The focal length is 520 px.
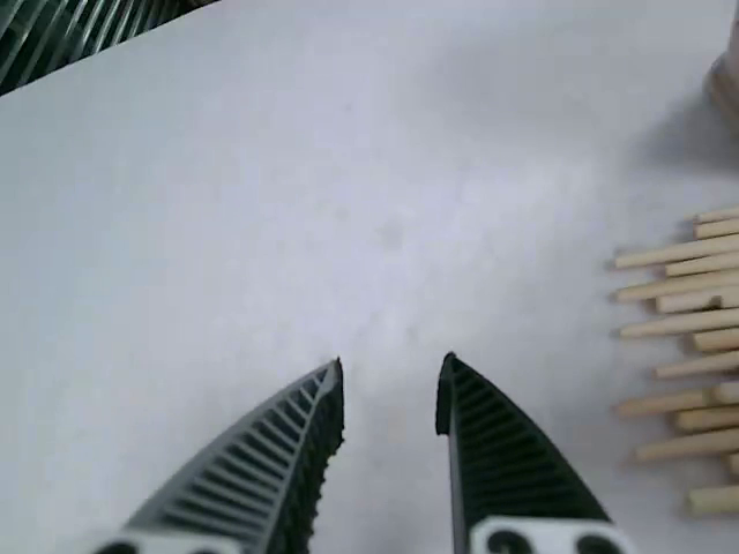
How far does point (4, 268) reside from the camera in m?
0.31

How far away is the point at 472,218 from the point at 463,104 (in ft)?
0.22

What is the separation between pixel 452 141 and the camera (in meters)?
0.23

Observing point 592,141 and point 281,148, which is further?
point 281,148

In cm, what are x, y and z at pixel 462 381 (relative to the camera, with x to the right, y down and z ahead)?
(2.1, 2.4, 12.1)

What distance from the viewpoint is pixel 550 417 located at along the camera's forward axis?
0.524 feet

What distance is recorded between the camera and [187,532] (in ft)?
0.25

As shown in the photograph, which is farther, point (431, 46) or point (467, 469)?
point (431, 46)

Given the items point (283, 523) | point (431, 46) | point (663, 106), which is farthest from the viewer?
point (431, 46)

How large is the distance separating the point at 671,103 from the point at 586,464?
14.2 centimetres

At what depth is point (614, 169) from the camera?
0.20m

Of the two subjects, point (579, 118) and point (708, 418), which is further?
point (579, 118)

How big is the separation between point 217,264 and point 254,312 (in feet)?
0.12

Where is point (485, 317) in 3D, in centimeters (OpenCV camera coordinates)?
(4.1, 1.4, 18.4)

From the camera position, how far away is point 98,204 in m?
0.31

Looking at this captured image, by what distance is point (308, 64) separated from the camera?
30.4cm

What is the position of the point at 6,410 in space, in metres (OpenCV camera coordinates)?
(-0.173, 0.063, 0.248)

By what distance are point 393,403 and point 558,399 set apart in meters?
0.05

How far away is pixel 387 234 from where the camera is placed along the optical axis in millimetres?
219

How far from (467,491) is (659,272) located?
119mm

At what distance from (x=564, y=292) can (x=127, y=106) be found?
12.33 inches

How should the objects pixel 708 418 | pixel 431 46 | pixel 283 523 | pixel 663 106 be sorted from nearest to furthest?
pixel 283 523 → pixel 708 418 → pixel 663 106 → pixel 431 46

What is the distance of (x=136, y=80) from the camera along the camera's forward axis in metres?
0.37
